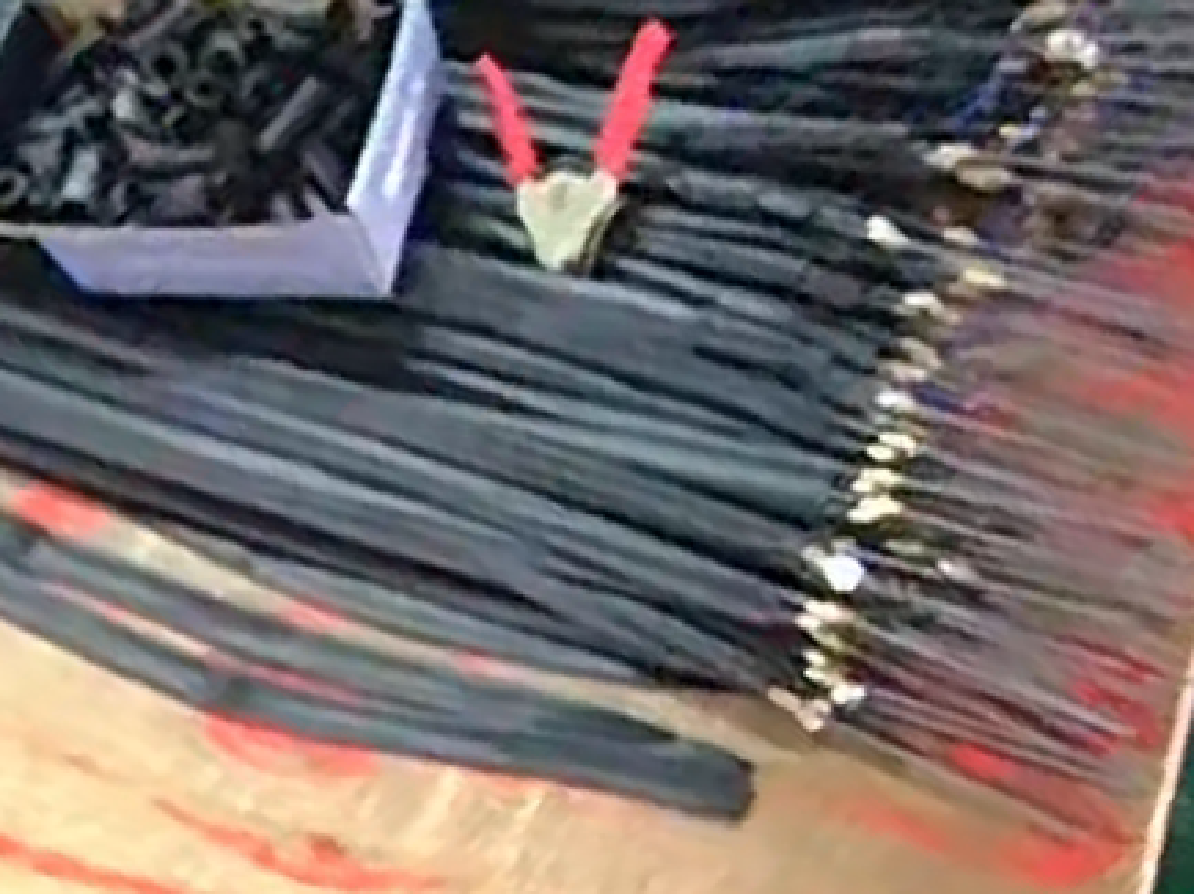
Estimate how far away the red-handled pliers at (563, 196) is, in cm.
107.9
